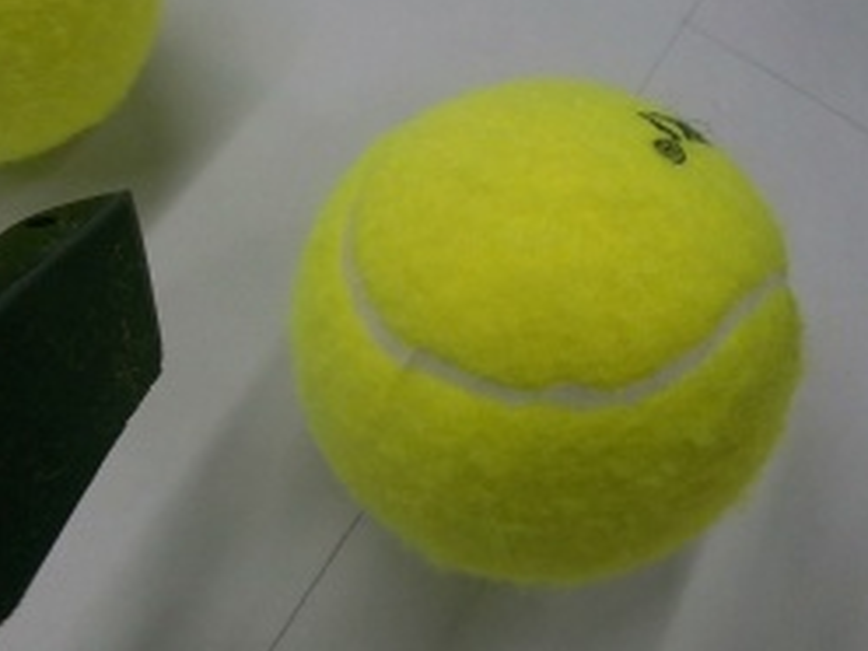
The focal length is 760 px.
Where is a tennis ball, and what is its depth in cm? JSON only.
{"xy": [547, 327], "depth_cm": 7.5}
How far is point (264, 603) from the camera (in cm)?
11.8
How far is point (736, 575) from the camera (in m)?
0.13
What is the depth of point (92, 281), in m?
0.08
